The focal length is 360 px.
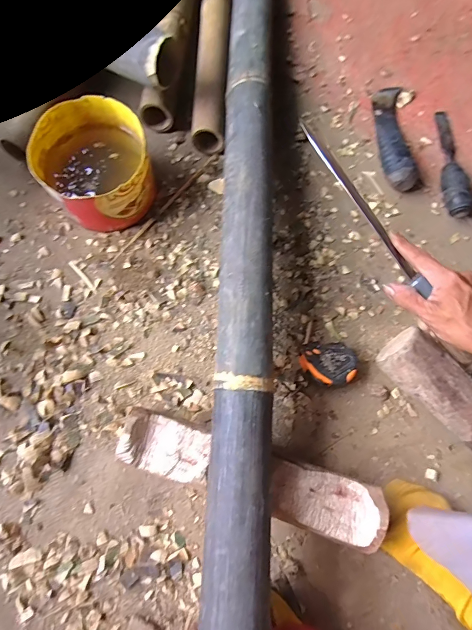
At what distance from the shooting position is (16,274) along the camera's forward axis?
50.9 cm

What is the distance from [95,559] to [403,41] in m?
0.930

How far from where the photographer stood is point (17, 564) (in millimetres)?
422

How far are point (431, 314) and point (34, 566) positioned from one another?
20.78 inches

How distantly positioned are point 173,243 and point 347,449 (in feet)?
1.233

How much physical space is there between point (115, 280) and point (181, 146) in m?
0.243

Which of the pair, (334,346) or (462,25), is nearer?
(334,346)

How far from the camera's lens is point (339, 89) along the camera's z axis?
24.10 inches

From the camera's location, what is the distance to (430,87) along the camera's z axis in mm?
610

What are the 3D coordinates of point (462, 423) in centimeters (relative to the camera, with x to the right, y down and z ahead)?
(27.0, 12.9, 43.0)

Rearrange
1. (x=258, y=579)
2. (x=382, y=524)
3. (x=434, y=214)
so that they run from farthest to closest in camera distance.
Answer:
(x=434, y=214) > (x=382, y=524) > (x=258, y=579)

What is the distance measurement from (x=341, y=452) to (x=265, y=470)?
0.491 ft

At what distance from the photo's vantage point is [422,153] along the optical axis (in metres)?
0.582

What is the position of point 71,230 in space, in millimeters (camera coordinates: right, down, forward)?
(-244, -126, 536)

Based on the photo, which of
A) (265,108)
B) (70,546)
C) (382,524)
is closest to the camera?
(382,524)

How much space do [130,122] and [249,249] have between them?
25.3 cm

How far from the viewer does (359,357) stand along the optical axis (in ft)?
1.646

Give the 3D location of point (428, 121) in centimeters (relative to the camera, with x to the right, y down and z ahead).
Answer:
(31.6, -31.6, 59.0)

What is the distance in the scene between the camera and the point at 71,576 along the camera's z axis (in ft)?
1.378

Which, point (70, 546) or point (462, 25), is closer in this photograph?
point (70, 546)

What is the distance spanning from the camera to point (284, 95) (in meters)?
0.604

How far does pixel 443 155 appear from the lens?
570mm

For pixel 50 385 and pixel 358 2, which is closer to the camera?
pixel 50 385
